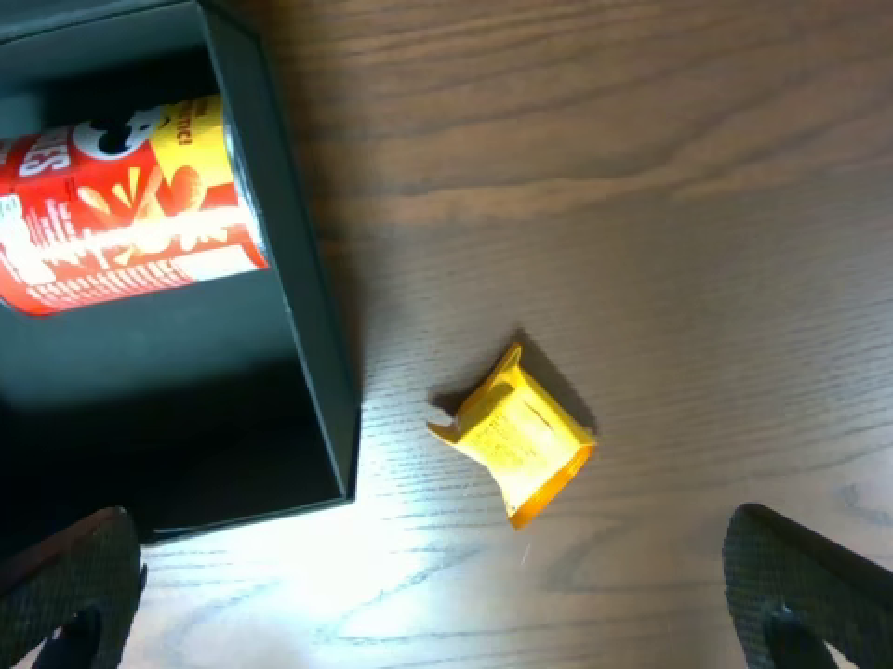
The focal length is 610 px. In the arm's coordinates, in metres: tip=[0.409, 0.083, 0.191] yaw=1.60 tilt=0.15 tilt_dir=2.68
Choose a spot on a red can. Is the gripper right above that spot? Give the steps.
Red can: pixel (103, 216)
Going straight down, the gripper lands at: (394, 281)
Gap right in the image ≈ -0.099 m
Gap up in the image ≈ 0.039 m
Image right, in the arm's axes = (cos(yaw), sin(yaw)) = (cos(1.60), sin(1.60)) = (-0.029, 1.000)
Image up, in the arm's axes = (-sin(yaw), cos(yaw)) = (-1.000, -0.029)
Move = gap right * image right + gap up * image up = -0.099 * (-0.029, 1.000) + 0.039 * (-1.000, -0.029) = (-0.036, -0.100) m
New position = tip + move = (0.409, 0.083) + (-0.036, -0.100) = (0.373, -0.017) m
Length of the move = sqrt((-0.036)^2 + (-0.100)^2) = 0.106 m
Lined up (within 0.02 m)? 0.106 >= 0.02, so no
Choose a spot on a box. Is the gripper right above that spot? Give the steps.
Box: pixel (160, 406)
Going straight down, the gripper lands at: (394, 281)
Gap right in the image ≈ -0.117 m
Gap up in the image ≈ -0.062 m
Image right, in the arm's axes = (cos(yaw), sin(yaw)) = (cos(1.60), sin(1.60)) = (-0.029, 1.000)
Image up, in the arm's axes = (-sin(yaw), cos(yaw)) = (-1.000, -0.029)
Move = gap right * image right + gap up * image up = -0.117 * (-0.029, 1.000) + (-0.062) * (-1.000, -0.029) = (0.065, -0.115) m
New position = tip + move = (0.409, 0.083) + (0.065, -0.115) = (0.474, -0.032) m
Length of the move = sqrt(0.065^2 + (-0.115)^2) = 0.132 m
Lined up (within 0.02 m)? 0.132 >= 0.02, so no
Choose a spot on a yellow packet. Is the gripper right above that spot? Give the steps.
Yellow packet: pixel (512, 428)
Going straight down, the gripper lands at: (394, 281)
Gap right in the image ≈ 0.055 m
Gap up in the image ≈ -0.067 m
Image right, in the arm's axes = (cos(yaw), sin(yaw)) = (cos(1.60), sin(1.60)) = (-0.029, 1.000)
Image up, in the arm's axes = (-sin(yaw), cos(yaw)) = (-1.000, -0.029)
Move = gap right * image right + gap up * image up = 0.055 * (-0.029, 1.000) + (-0.067) * (-1.000, -0.029) = (0.065, 0.057) m
New position = tip + move = (0.409, 0.083) + (0.065, 0.057) = (0.474, 0.140) m
Length of the move = sqrt(0.065^2 + 0.057^2) = 0.086 m
Lined up (within 0.02 m)? 0.086 >= 0.02, so no
